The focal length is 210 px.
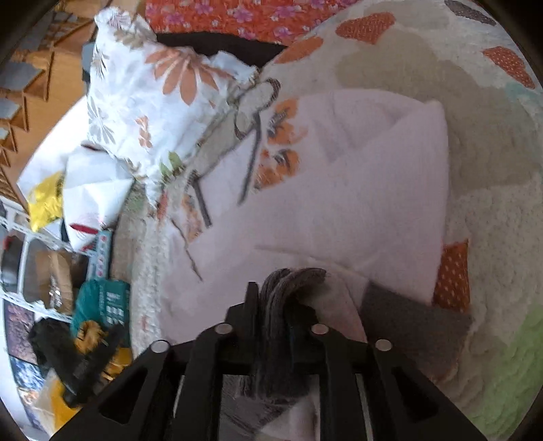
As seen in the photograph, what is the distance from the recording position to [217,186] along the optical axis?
28.1 centimetres

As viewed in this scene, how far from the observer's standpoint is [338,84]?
16.2 cm

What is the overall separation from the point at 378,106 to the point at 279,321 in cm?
17.6

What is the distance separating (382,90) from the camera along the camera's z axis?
130mm

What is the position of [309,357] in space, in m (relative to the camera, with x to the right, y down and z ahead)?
(0.015, 0.046, 0.066)

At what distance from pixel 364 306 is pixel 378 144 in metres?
0.109

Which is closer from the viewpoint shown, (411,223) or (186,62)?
(411,223)

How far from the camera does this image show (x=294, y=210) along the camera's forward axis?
164mm

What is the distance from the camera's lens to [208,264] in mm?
246

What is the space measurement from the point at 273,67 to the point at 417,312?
0.356m

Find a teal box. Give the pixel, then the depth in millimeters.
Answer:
(105, 305), 562 millimeters

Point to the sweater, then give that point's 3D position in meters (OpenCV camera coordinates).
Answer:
(373,187), at (0.069, -0.030, 0.122)

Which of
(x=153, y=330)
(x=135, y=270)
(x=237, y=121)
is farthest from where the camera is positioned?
(x=135, y=270)

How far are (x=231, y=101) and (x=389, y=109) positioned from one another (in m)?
0.278

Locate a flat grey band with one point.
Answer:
(413, 325)

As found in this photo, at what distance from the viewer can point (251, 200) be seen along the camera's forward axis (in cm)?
20.7

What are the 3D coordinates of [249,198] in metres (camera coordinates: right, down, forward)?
(-0.019, -0.036, 0.210)

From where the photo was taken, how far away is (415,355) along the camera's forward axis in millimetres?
75

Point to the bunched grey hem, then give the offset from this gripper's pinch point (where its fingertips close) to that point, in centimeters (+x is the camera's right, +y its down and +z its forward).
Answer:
[291,281], offset (1.1, -1.2, -2.5)

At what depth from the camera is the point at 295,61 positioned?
8.65 inches

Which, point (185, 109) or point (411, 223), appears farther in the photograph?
point (185, 109)
